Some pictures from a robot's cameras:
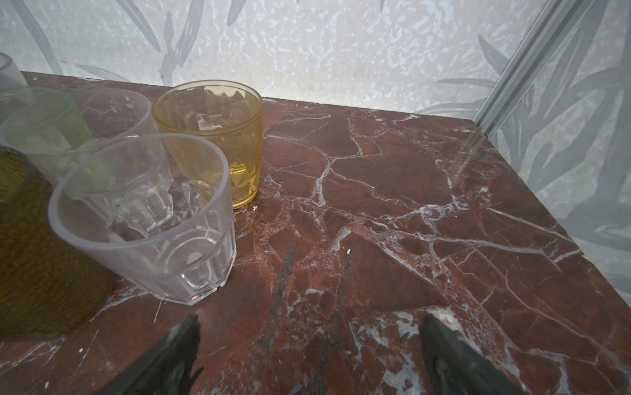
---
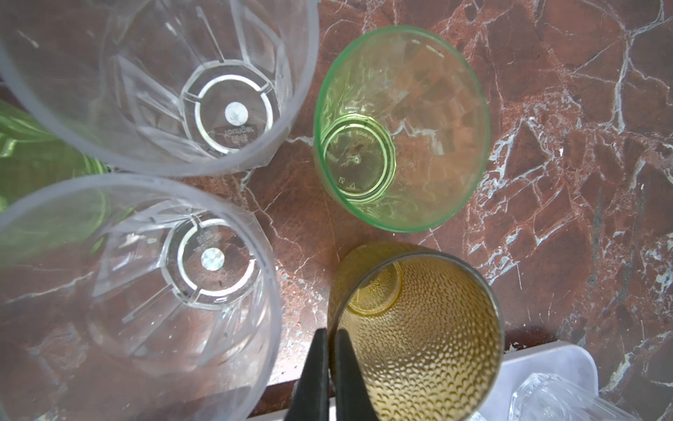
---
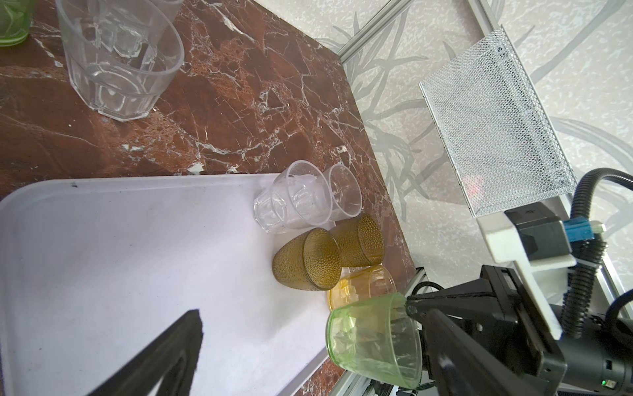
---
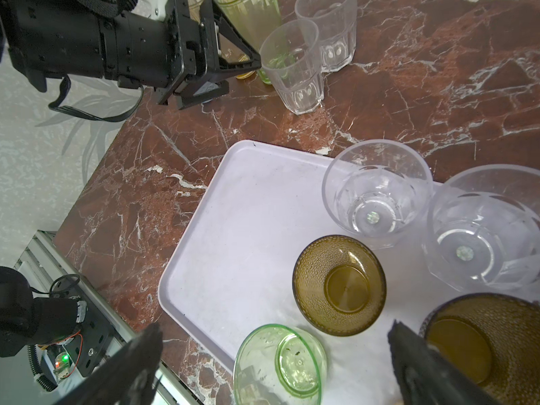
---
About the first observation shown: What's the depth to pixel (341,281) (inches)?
approximately 7.4 inches
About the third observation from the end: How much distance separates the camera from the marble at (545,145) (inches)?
approximately 7.9 inches
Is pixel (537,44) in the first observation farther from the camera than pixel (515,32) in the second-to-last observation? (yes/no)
no
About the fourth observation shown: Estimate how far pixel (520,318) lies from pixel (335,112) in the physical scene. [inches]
approximately 11.3 inches
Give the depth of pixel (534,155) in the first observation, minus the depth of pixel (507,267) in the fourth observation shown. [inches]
5.8 inches
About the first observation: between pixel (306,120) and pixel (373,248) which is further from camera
pixel (306,120)
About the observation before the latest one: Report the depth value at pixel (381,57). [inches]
approximately 28.5 inches
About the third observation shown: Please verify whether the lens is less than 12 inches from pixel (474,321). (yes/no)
yes
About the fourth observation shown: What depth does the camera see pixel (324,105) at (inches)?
approximately 14.1 inches
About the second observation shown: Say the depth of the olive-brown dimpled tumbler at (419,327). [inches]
approximately 5.2 inches
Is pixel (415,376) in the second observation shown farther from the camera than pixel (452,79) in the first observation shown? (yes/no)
no
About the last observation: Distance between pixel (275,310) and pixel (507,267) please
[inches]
approximately 8.8 inches
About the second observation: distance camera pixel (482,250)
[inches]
approximately 7.6 inches
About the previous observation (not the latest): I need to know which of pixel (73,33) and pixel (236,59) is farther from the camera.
pixel (236,59)
